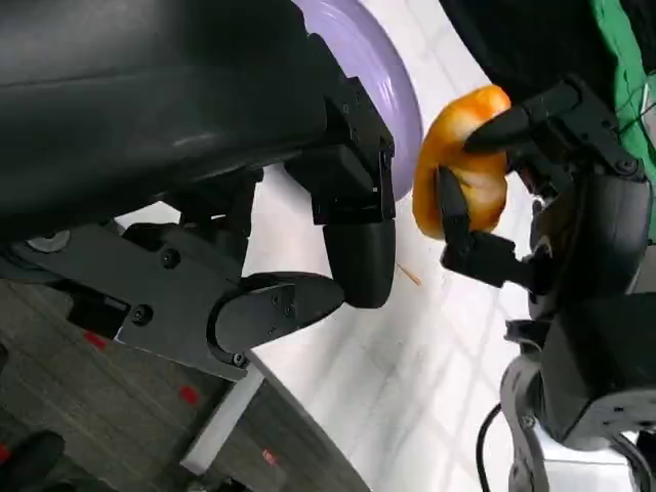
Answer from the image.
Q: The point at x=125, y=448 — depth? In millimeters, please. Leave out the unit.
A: 838
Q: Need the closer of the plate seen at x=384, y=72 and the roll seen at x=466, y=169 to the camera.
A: roll
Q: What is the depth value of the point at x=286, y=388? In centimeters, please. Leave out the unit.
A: 27.4
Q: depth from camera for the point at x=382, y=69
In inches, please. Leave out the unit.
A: 16.0
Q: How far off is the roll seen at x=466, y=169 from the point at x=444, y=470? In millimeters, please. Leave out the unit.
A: 290
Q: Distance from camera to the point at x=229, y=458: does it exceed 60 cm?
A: Yes
